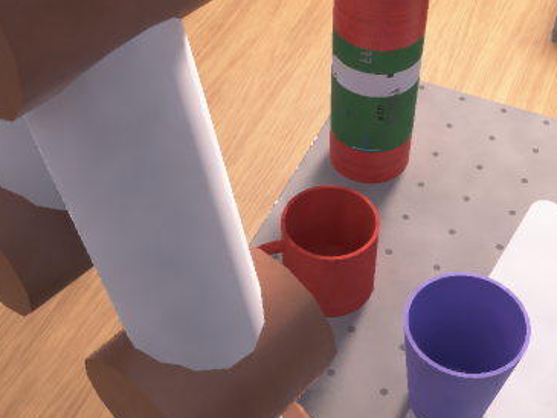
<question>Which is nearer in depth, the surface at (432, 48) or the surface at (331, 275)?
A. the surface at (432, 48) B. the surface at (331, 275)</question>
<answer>B</answer>
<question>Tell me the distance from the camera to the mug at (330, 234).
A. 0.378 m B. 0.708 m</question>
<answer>B</answer>
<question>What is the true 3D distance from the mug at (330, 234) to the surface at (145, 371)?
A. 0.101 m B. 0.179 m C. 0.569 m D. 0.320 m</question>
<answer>D</answer>
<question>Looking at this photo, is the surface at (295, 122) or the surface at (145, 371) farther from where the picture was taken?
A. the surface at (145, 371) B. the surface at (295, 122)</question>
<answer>B</answer>
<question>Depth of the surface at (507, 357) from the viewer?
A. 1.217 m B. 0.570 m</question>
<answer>B</answer>
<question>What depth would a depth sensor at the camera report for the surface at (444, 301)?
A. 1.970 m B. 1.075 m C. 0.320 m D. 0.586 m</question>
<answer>D</answer>
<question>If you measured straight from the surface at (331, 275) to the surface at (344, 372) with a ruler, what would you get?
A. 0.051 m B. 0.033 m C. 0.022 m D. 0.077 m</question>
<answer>D</answer>
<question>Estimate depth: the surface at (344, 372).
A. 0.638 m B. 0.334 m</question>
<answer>A</answer>
